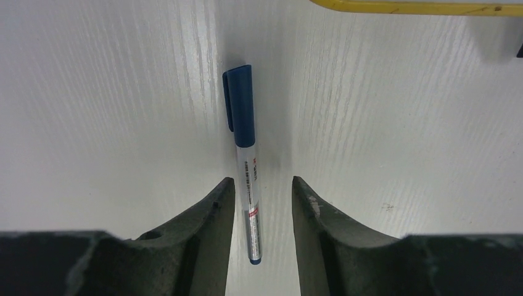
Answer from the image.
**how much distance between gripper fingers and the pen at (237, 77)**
Approximately 2.3 inches

